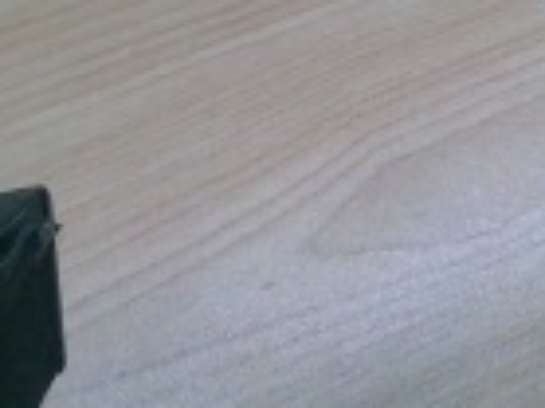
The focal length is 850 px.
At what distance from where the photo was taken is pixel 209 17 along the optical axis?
0.186 m

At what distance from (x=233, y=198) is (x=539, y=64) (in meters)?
0.073

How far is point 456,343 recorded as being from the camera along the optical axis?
14.1 centimetres

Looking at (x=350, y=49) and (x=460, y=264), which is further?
(x=350, y=49)

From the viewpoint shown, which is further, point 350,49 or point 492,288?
point 350,49

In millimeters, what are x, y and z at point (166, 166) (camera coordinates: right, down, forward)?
(-20, -7, 162)

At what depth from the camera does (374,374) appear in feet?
0.450

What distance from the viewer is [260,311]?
0.144 metres

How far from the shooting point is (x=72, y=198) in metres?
0.157

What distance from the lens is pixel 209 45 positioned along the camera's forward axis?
0.593 ft

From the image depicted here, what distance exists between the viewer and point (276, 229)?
0.154 m

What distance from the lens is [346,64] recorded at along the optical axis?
17.8cm

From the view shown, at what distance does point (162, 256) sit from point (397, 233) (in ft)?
0.138

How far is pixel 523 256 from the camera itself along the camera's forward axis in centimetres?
15.0

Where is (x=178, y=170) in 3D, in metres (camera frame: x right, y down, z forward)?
(-0.018, -0.006, 0.161)

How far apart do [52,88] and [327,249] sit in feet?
0.217

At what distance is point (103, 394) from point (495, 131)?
0.089 metres

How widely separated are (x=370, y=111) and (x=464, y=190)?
0.025m

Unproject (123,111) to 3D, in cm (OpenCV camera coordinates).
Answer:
(-2.9, -1.8, 16.9)

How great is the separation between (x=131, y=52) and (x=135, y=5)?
0.015 metres
